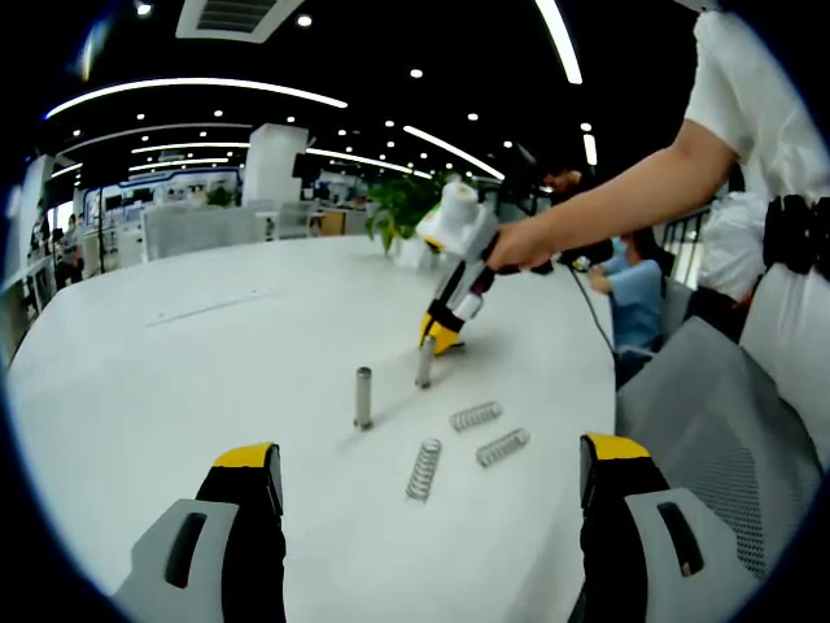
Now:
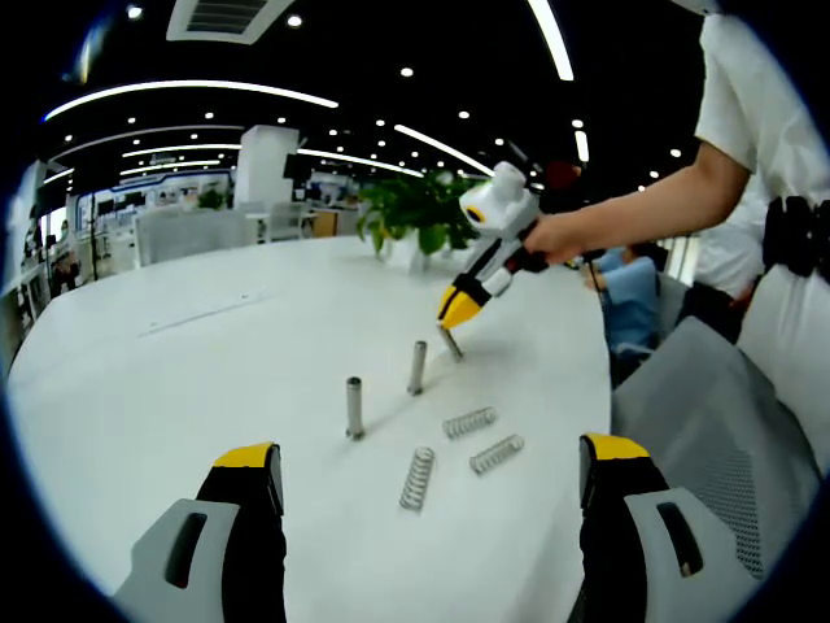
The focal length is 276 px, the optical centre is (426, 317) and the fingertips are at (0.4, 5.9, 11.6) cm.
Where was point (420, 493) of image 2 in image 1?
[426, 483]
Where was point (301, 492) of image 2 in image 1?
[307, 482]
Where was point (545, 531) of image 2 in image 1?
[546, 529]
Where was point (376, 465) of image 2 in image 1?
[383, 456]
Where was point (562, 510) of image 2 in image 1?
[563, 509]
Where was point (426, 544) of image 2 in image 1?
[430, 535]
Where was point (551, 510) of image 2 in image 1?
[553, 509]
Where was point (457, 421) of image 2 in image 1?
[464, 414]
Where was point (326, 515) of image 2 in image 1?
[331, 506]
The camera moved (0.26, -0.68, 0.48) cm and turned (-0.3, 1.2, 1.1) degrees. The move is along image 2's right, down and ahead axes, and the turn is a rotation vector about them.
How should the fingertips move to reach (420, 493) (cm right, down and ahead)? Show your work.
In image 1: (426, 483)
Lens distortion: too large to triangulate
Depth by eye ≈ 16.9 cm
Right of the camera ≈ -0.4 cm
Down from the camera ≈ 12.7 cm
Offset = (right, down, depth) - fingertips = (-0.4, 12.7, 16.9) - (0.4, 5.9, 11.6) = (-0.8, 6.8, 5.3) cm
Between the fingers? no
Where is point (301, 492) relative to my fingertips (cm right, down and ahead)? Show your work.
In image 1: (307, 482)
Lens distortion: too large to triangulate
Depth by eye ≈ 15.0 cm
Right of the camera ≈ -8.8 cm
Down from the camera ≈ 12.3 cm
Offset = (right, down, depth) - fingertips = (-8.8, 12.3, 15.0) - (0.4, 5.9, 11.6) = (-9.2, 6.4, 3.4) cm
Between the fingers? no
